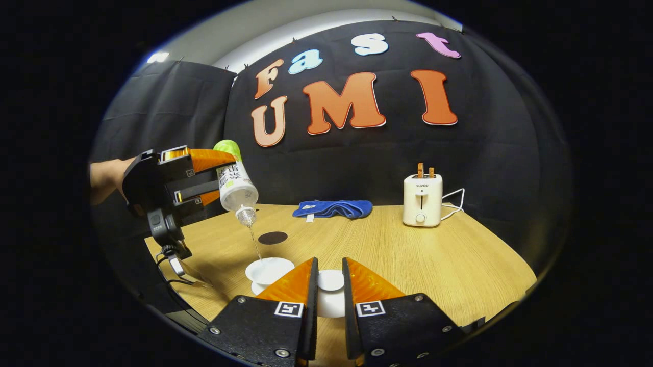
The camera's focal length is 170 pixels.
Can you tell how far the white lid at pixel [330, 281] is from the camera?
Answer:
Roughly 0.110 m from the viewpoint.
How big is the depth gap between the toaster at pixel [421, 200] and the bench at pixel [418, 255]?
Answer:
Around 0.111 m deeper.
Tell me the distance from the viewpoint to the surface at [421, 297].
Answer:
Around 0.061 m.
